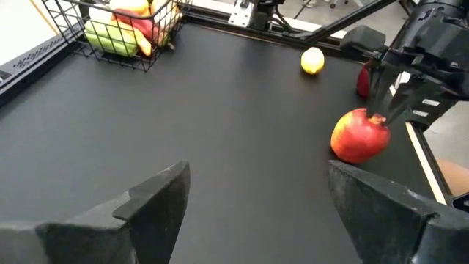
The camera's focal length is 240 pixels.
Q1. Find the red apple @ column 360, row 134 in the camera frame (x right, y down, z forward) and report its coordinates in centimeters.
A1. (18.6, 0.0, 35.3)

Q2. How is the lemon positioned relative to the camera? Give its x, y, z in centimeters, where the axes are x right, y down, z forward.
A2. (17.3, -17.6, 53.3)

